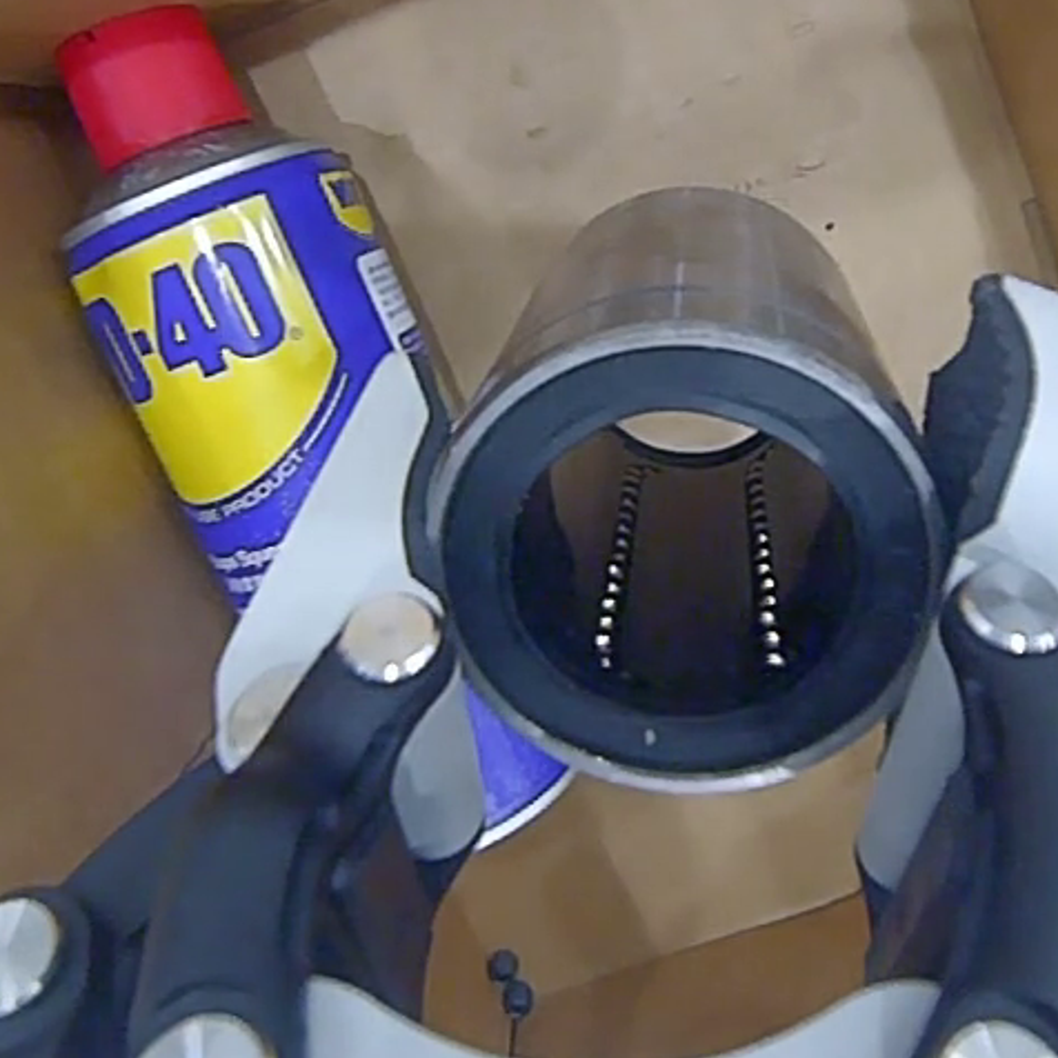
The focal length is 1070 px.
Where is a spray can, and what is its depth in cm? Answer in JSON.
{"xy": [227, 258], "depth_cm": 21.2}
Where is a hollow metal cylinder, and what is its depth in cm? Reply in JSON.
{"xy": [681, 503], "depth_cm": 14.0}
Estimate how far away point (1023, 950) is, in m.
0.062
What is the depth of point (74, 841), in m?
0.178
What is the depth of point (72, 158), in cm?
25.4
